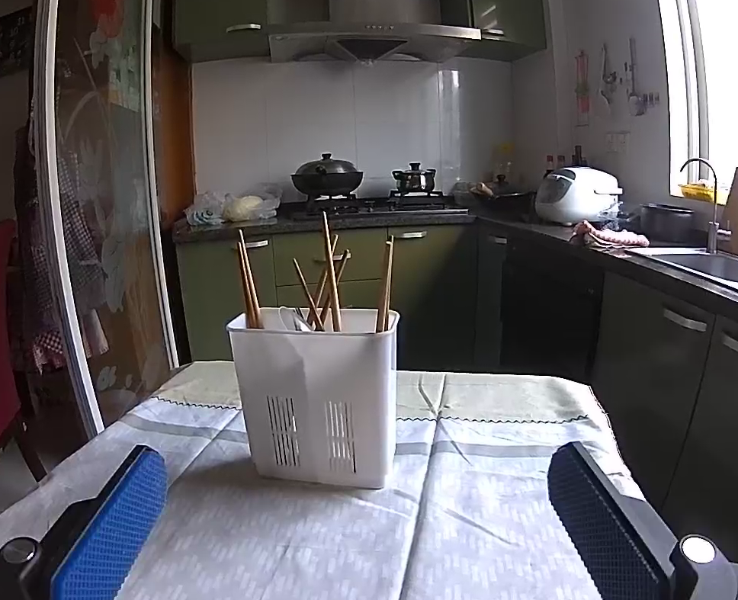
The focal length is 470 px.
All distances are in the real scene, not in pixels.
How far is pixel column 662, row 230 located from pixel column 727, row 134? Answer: ~0.49 metres
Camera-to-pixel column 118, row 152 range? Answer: ~1.25 metres
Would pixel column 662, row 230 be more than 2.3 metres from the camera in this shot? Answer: no
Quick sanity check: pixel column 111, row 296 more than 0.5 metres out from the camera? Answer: yes
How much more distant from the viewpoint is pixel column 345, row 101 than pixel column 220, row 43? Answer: ~0.45 metres
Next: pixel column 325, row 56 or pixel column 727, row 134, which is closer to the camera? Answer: pixel column 727, row 134
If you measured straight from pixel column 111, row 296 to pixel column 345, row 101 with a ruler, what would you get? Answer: ~1.61 metres
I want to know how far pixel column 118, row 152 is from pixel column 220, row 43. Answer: ~0.92 metres
